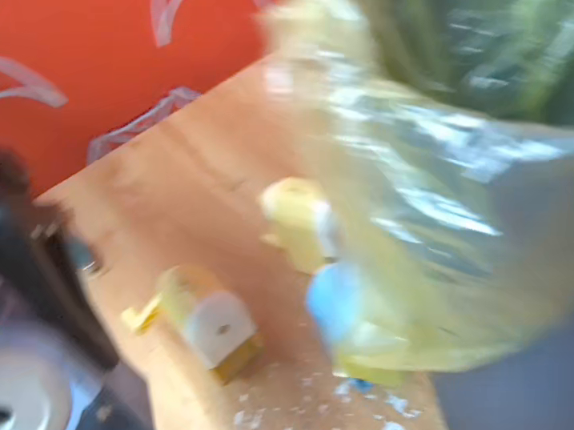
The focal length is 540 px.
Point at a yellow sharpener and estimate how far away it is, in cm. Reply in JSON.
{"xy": [202, 307], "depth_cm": 39.6}
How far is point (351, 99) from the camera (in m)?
0.154
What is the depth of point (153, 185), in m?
0.669
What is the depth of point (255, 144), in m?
0.675
